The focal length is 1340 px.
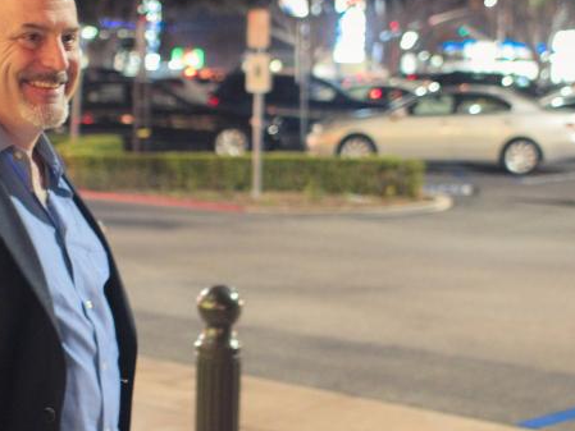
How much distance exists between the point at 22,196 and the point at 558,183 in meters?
19.6

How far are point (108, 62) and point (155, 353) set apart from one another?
138ft

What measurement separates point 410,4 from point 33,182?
50629mm

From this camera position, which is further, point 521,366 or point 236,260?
point 236,260

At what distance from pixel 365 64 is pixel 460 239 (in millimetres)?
58684

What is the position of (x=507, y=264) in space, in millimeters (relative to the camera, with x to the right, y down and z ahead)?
(2041, 453, 12628)

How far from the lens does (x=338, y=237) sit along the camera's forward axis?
14.5m

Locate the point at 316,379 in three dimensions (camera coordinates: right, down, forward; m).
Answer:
(0.17, 0.95, 7.81)

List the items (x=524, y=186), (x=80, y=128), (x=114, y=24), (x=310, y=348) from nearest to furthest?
(x=310, y=348) → (x=524, y=186) → (x=80, y=128) → (x=114, y=24)

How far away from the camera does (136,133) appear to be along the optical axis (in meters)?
24.8

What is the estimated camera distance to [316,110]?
87.9 ft

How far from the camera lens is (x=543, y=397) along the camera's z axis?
7529mm

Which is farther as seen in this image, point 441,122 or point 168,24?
point 168,24

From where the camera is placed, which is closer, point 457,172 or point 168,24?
point 457,172

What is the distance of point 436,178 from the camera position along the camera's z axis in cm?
2239

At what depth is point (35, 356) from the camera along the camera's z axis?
8.08ft

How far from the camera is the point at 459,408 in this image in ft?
23.7

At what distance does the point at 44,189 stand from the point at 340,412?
4.41 meters

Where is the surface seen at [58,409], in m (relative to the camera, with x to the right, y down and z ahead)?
(-0.43, 0.36, 2.47)

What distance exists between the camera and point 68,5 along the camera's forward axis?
2709 mm

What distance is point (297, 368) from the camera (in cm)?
806

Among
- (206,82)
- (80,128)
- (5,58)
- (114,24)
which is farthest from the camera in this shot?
(114,24)

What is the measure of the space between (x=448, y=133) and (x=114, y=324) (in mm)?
20674
